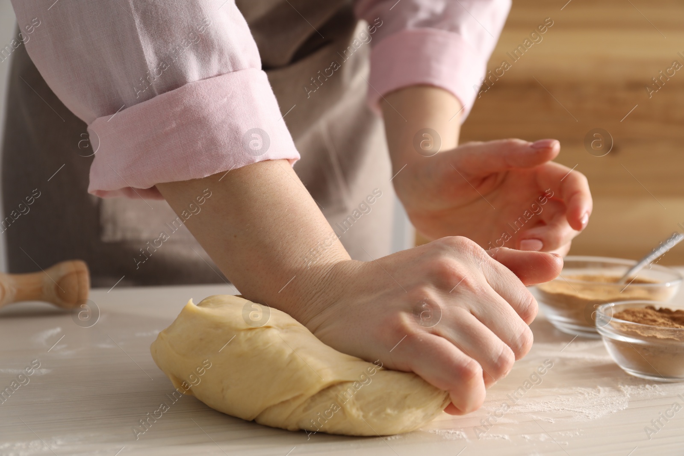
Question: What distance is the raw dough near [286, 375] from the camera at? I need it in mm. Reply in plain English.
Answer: The raw dough near [286, 375] appears at a camera distance of 564 mm.

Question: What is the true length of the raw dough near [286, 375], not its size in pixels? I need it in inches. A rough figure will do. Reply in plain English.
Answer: Tip to tip, the raw dough near [286, 375] measures about 8 in.

